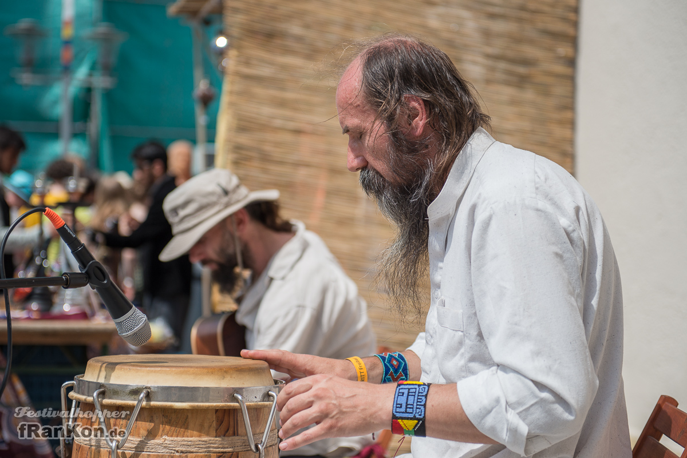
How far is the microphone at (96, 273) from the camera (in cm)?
134.0
